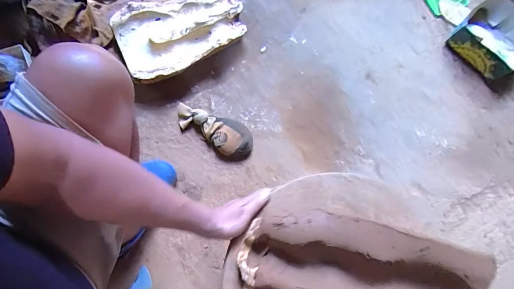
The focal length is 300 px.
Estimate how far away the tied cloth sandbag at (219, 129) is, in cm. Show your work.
Endpoints: (178, 123), (252, 147)
Real size ≈ 21.1 cm
Size in pixels = √((252 - 178)² + (147 - 123)²) = 78 px
Depth = focal length × real size / size in pixels = 300 × 21.1 / 78 = 81.2 cm
